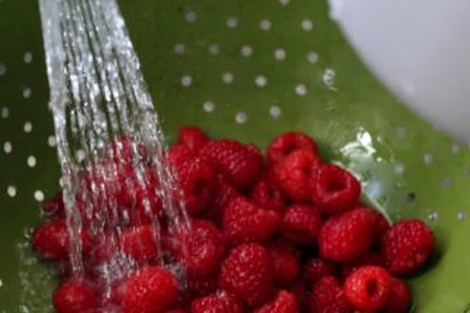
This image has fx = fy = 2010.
<question>What's the as-the-crow-flies distance from the pile of raspberry at (249, 278) to the green colander at (218, 83)? Reply in plain English.</question>
<answer>The distance of the pile of raspberry at (249, 278) from the green colander at (218, 83) is about 11.7 cm.</answer>
<question>What depth does the camera see the green colander at (218, 83) at? Reply in plain English.</question>
<answer>The green colander at (218, 83) has a depth from the camera of 88.9 cm.</answer>
